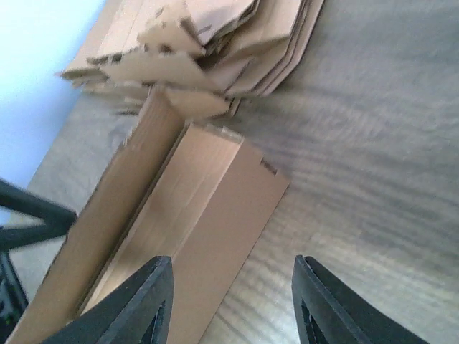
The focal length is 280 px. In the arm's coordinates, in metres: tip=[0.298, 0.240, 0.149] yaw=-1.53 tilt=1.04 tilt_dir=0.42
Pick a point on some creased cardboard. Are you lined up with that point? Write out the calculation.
Creased cardboard: at (206, 211)
Spot straight below the gripper: (335, 296)
Gap right in the image: about -0.047 m
Gap up in the image: about 0.045 m
Image right, in the arm's axes = (cos(yaw), sin(yaw)) = (cos(-1.53), sin(-1.53)) = (0.041, -0.999)
Image up, in the arm's axes = (-sin(yaw), cos(yaw)) = (0.999, 0.041)
Move = gap right * image right + gap up * image up = -0.047 * (0.041, -0.999) + 0.045 * (0.999, 0.041) = (0.043, 0.049) m
Target = tip + move = (0.298, 0.240) + (0.043, 0.049) = (0.341, 0.289) m
Distance to move = sqrt(0.043^2 + 0.049^2) = 0.065 m
Lined up (within 0.02 m)? 0.065 >= 0.02, so no
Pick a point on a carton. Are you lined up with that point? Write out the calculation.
Carton: at (217, 185)
Spot straight below the gripper: (335, 296)
Gap right in the image: about -0.037 m
Gap up in the image: about 0.059 m
Image right, in the arm's axes = (cos(yaw), sin(yaw)) = (cos(-1.53), sin(-1.53)) = (0.041, -0.999)
Image up, in the arm's axes = (-sin(yaw), cos(yaw)) = (0.999, 0.041)
Move = gap right * image right + gap up * image up = -0.037 * (0.041, -0.999) + 0.059 * (0.999, 0.041) = (0.057, 0.039) m
Target = tip + move = (0.298, 0.240) + (0.057, 0.039) = (0.355, 0.279) m
Distance to move = sqrt(0.057^2 + 0.039^2) = 0.069 m
Lined up (within 0.02 m)? 0.069 >= 0.02, so no
